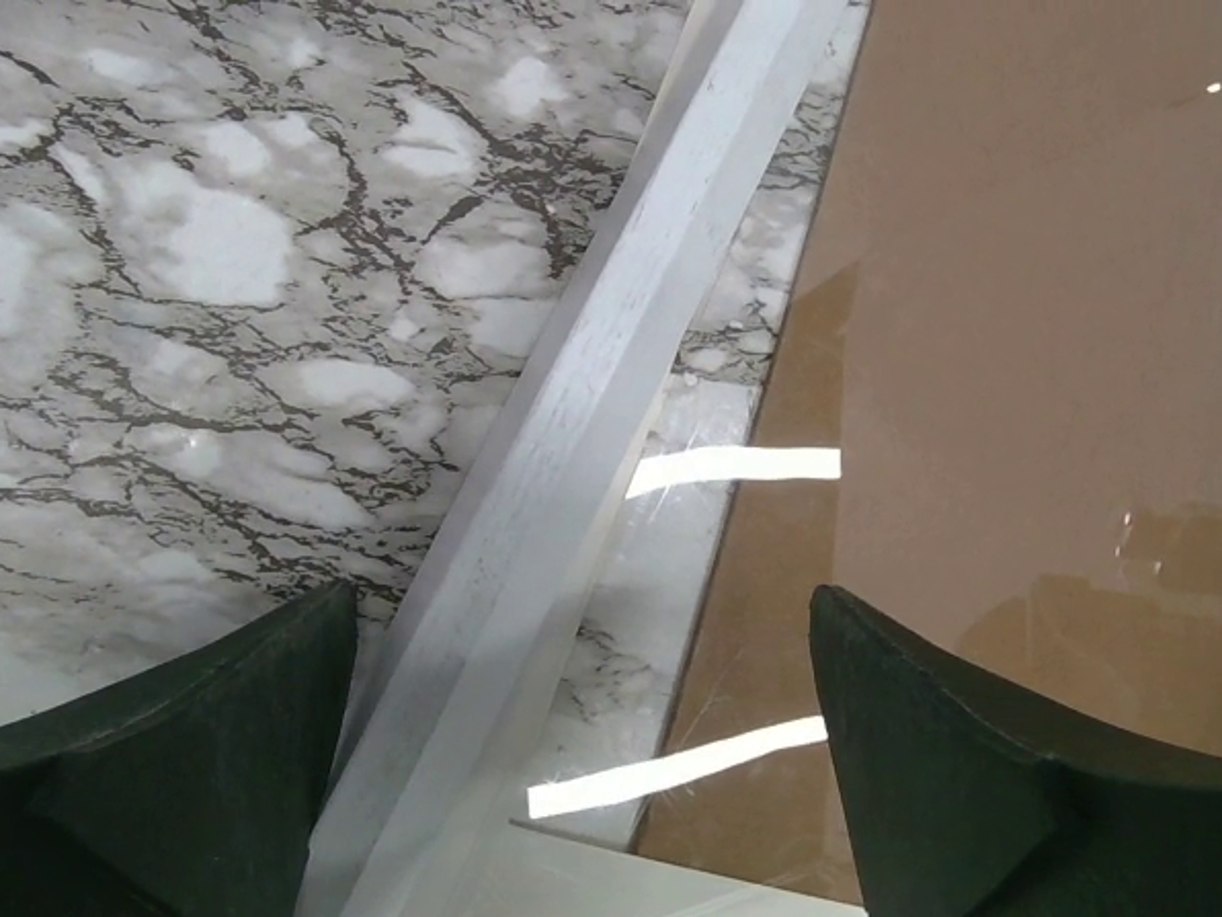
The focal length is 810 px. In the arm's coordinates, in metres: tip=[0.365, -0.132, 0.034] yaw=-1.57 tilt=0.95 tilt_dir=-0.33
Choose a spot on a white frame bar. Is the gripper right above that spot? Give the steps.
White frame bar: pixel (486, 620)
Spot straight below the gripper: (558, 596)
Offset right in the picture ≈ -0.015 m
Offset up in the picture ≈ -0.004 m
Picture right, in the arm's axes = (cos(yaw), sin(yaw)) = (cos(-1.57), sin(-1.57)) = (0.001, -1.000)
Picture up, in the arm's axes = (-sin(yaw), cos(yaw)) = (1.000, 0.001)
Move = offset right * picture right + offset up * picture up = -0.015 * (0.001, -1.000) + (-0.004) * (1.000, 0.001) = (-0.004, 0.015) m
New position = tip + move = (0.365, -0.132) + (-0.004, 0.015) = (0.361, -0.117) m
Length of the move = sqrt((-0.004)^2 + 0.015^2) = 0.016 m
Lined up (within 0.02 m)? 0.016 < 0.02, so yes
